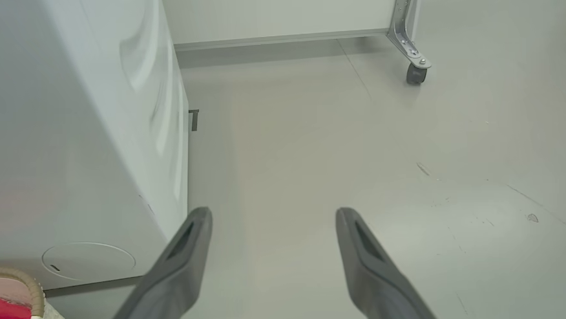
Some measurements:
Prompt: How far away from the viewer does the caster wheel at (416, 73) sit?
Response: Depth: 0.856 metres.

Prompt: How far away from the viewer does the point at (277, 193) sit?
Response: Depth: 0.598 metres.

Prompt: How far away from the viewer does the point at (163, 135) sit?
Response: Depth: 0.452 metres.

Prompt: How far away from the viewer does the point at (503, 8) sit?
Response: Depth: 1.299 metres.

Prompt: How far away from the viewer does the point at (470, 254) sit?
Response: Depth: 0.500 metres.

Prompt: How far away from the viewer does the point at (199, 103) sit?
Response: Depth: 0.828 metres.

